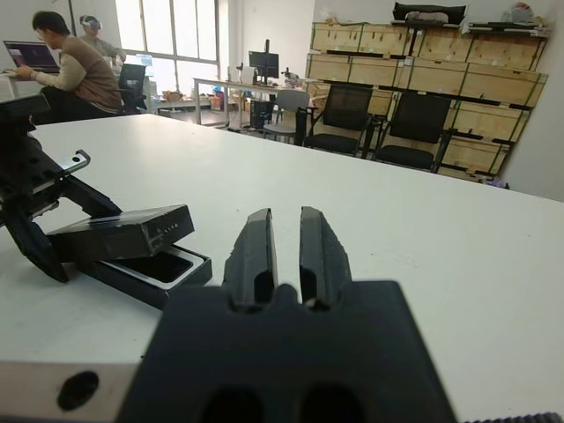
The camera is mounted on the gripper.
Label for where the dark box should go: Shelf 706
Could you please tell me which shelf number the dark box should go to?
The dark box should go to shelf 706.

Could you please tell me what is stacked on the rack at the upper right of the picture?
Those are light brown, wooden-looking crates.

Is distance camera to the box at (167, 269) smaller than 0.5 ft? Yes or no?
no

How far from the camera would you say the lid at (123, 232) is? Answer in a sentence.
Its depth is about 0.6 ft.

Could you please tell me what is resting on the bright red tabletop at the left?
The tabletop is actually white, and a dark rectangular box is resting on it at the left.

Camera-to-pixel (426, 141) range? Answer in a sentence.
It's roughly 7.6 ft from the lens.

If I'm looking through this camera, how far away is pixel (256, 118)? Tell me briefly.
Maybe 11.5 ft.

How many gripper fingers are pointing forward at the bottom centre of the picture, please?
There are two gripper fingers at the bottom centre.

